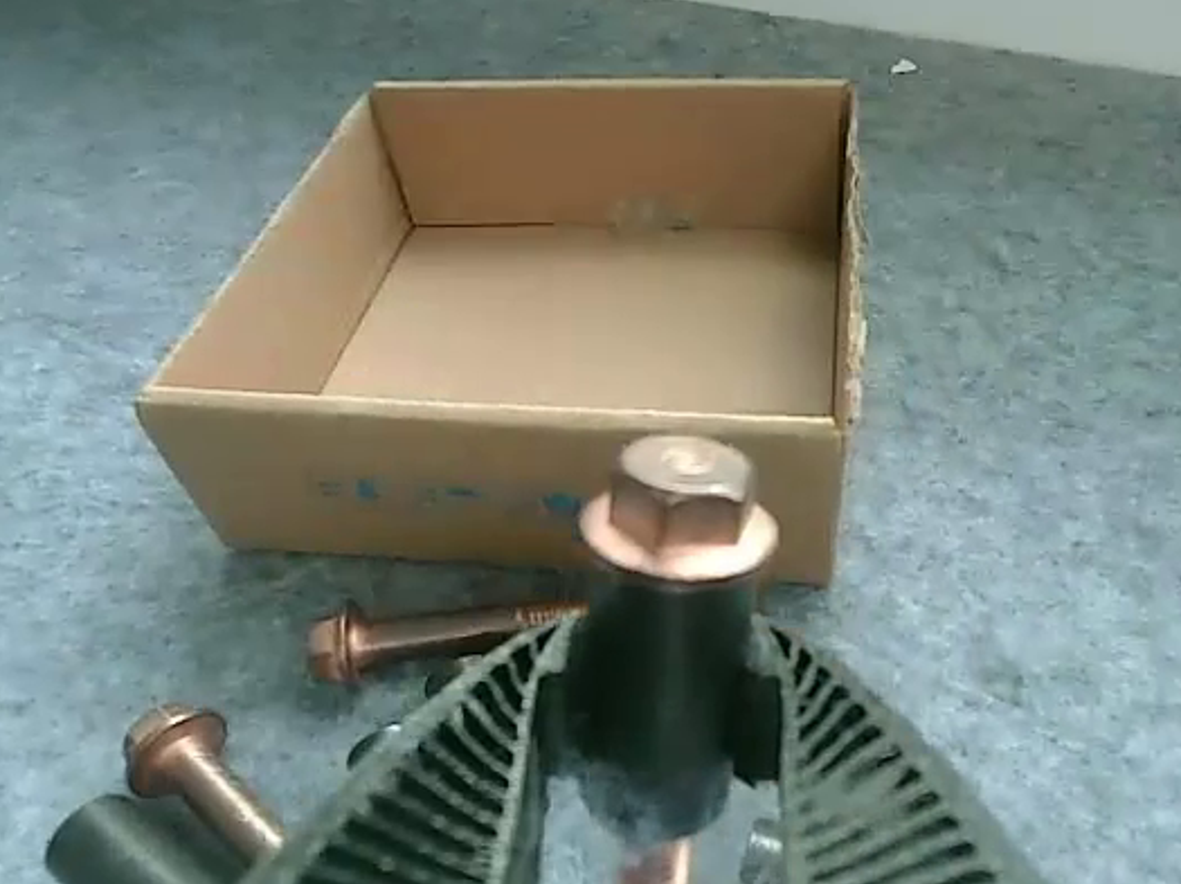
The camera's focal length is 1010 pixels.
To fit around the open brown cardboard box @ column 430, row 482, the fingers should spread 16.0 cm.
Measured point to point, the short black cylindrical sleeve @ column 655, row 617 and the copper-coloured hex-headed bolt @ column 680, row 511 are 1.2 cm apart.
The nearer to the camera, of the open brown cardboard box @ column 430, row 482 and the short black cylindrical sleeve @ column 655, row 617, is the short black cylindrical sleeve.
